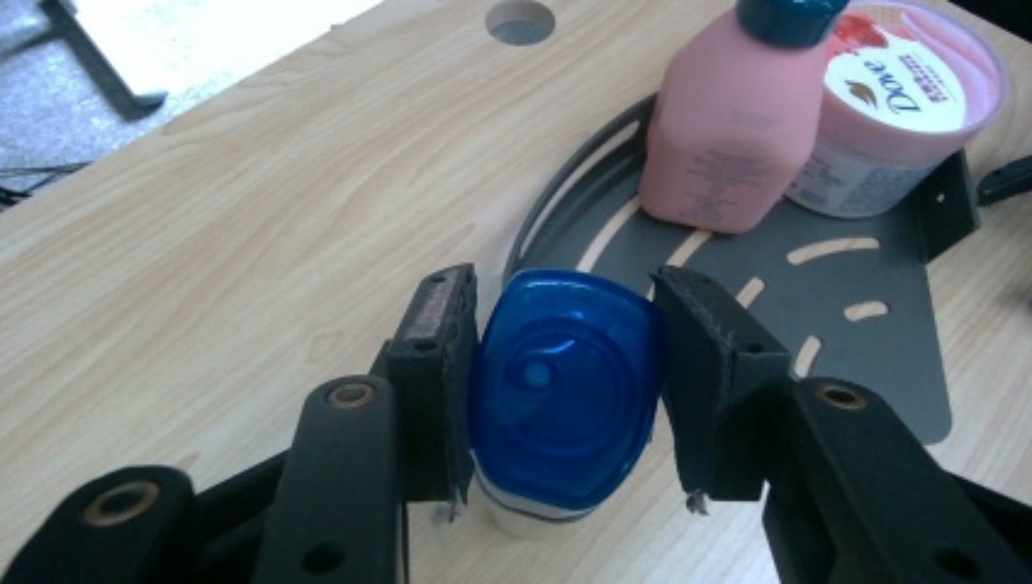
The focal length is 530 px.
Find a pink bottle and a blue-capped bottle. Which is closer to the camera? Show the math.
Pink bottle: pixel (728, 127), depth ~ 22.5 cm
Blue-capped bottle: pixel (561, 388), depth ~ 9.7 cm
Comparison: 9.7 < 22.5
Answer: blue-capped bottle
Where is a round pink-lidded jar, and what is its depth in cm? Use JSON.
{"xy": [909, 83], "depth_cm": 25.2}
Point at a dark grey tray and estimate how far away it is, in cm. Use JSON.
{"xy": [855, 259], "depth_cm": 29.0}
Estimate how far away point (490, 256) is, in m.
0.29
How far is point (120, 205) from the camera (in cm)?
30.3
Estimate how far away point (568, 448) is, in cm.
9.6
